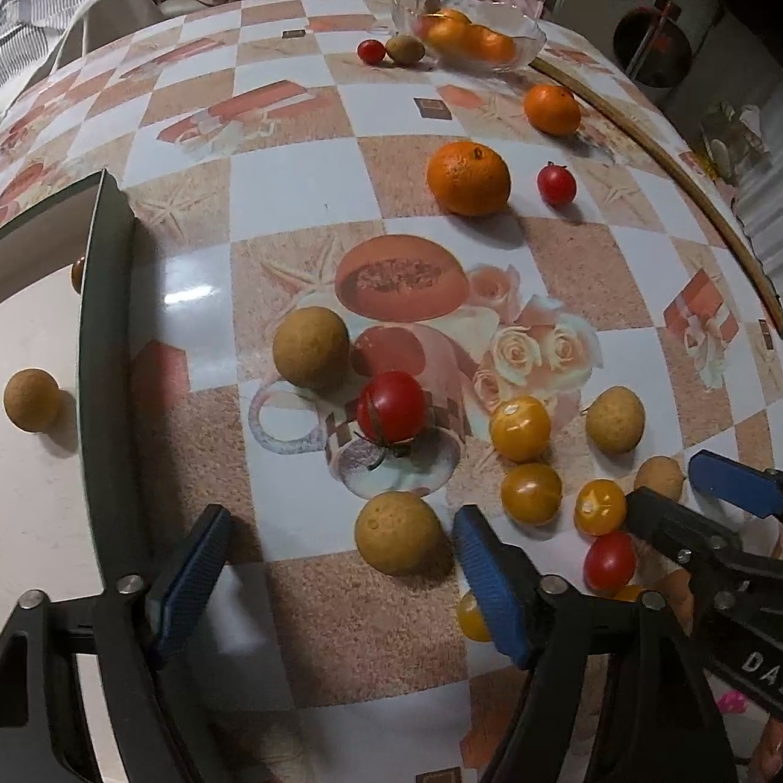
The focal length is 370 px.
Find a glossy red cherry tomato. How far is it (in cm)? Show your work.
Pixel: (390, 406)
Opposite edges: (357, 423), (425, 394)
Size in pixels = sqrt((425 - 357)^2 + (423 - 394)^2) = 74 px
True size ≈ 2.3 cm
Depth = focal length * true size / size in pixels = 370 * 2.3 / 74 = 11.5 cm
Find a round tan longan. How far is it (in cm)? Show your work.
Pixel: (398, 531)
Opposite edges: (359, 552), (435, 514)
Size in pixels = sqrt((435 - 359)^2 + (552 - 514)^2) = 85 px
True size ≈ 2.5 cm
Depth = focal length * true size / size in pixels = 370 * 2.5 / 85 = 10.9 cm
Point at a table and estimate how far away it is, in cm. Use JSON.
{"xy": [278, 162], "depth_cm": 15.2}
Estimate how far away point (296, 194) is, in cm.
14.7
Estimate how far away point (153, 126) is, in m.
0.163
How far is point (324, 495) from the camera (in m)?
0.122
